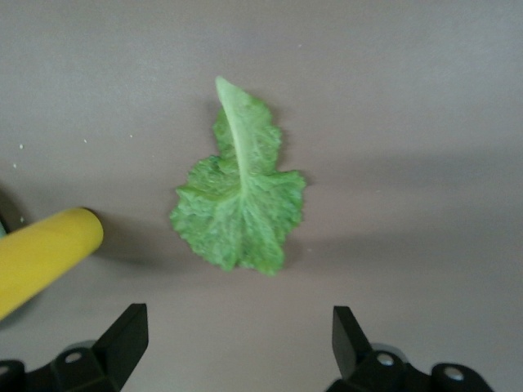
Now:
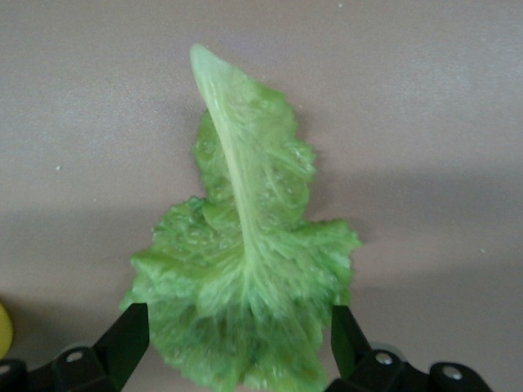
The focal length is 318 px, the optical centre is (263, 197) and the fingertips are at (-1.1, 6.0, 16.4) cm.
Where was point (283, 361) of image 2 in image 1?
[262, 251]
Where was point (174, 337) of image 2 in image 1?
[199, 236]
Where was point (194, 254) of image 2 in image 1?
[212, 188]
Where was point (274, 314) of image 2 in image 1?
[257, 222]
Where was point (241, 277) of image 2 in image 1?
[239, 200]
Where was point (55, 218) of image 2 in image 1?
[128, 165]
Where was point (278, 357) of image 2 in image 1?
[259, 249]
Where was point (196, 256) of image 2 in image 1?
[213, 189]
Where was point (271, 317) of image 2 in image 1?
[256, 223]
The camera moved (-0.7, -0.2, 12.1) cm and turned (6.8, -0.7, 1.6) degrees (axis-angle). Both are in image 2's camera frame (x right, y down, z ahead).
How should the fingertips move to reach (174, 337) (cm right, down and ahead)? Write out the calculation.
In image 1: (199, 236)
Lens distortion: small
Without the rotation = (199, 236) rotated by (-6.8, 0.7, -1.6) degrees = (203, 277)
Disparity in y = 277 - 337 = -60 px
Pixels from centre = 277 - 197 = 80 px
Depth = (focal length * move down - pixels from centre * move ahead) / disparity = (318 * (-0.2) - 80 * 12.1) / (-60) = (-63.6 - 968) / (-60) = -1031.6 / (-60) = 17.2 cm
Right of the camera ≈ -4.9 cm
Down from the camera ≈ 7.7 cm
Offset = (right, down, depth) - fingertips = (-4.9, 7.7, 17.2) - (-1.1, 6.0, 16.4) = (-3.8, 1.7, 0.8) cm
Between the fingers? maybe
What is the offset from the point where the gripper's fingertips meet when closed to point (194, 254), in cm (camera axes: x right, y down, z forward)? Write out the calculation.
In image 1: (212, 188)
Lens distortion: small
Without the rotation = (212, 188) rotated by (-6.8, 0.7, -1.6) degrees = (216, 227)
Disparity in y = 227 - 254 = -27 px
Pixels from centre = 227 - 197 = 30 px
Depth = (focal length * move down - pixels from centre * move ahead) / disparity = (318 * (-0.2) - 30 * 12.1) / (-27) = (-63.6 - 363) / (-27) = -426.6 / (-27) = 15.8 cm
Right of the camera = (x - centre x) * depth / focal length = (194 - 263) * 15.8 / 318 = -3.4 cm
Down from the camera = (y - centre y) * depth / focal length = (254 - 197) * 15.8 / 318 = 2.8 cm
Offset = (right, down, depth) - fingertips = (-3.4, 2.8, 15.8) - (-1.1, 6.0, 16.4) = (-2.3, -3.2, -0.6) cm
Between the fingers? no
